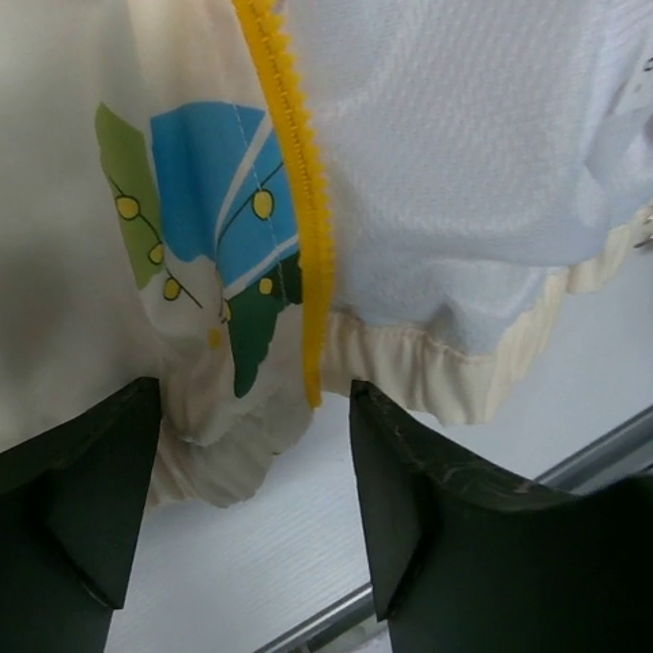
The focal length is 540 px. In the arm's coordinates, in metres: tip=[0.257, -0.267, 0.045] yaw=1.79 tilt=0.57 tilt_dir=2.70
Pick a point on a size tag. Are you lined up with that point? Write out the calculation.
Size tag: at (640, 89)
Spot straight below the gripper: (252, 391)
Error right in the image ≈ 0.081 m
Error up in the image ≈ 0.077 m
Image right, in the arm's axes = (cos(yaw), sin(yaw)) = (cos(1.79), sin(1.79)) = (-0.217, 0.976)
Image up, in the arm's axes = (-sin(yaw), cos(yaw)) = (-0.976, -0.217)
Move = error right × image right + error up × image up = 0.081 × (-0.217, 0.976) + 0.077 × (-0.976, -0.217) = (-0.093, 0.062) m
Target = tip + move = (0.257, -0.267) + (-0.093, 0.062) = (0.164, -0.205) m
Distance to move = √((-0.093)² + 0.062²) = 0.112 m
Lined up (within 0.02 m)? 0.112 ≥ 0.02, so no
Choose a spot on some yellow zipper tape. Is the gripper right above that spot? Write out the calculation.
Yellow zipper tape: at (261, 26)
Spot straight below the gripper: (252, 391)
Error right in the image ≈ -0.001 m
Error up in the image ≈ 0.088 m
Image right, in the arm's axes = (cos(yaw), sin(yaw)) = (cos(1.79), sin(1.79)) = (-0.217, 0.976)
Image up, in the arm's axes = (-sin(yaw), cos(yaw)) = (-0.976, -0.217)
Move = error right × image right + error up × image up = -0.001 × (-0.217, 0.976) + 0.088 × (-0.976, -0.217) = (-0.086, -0.020) m
Target = tip + move = (0.257, -0.267) + (-0.086, -0.020) = (0.171, -0.287) m
Distance to move = √((-0.086)² + (-0.020)²) = 0.088 m
Lined up (within 0.02 m)? 0.088 ≥ 0.02, so no
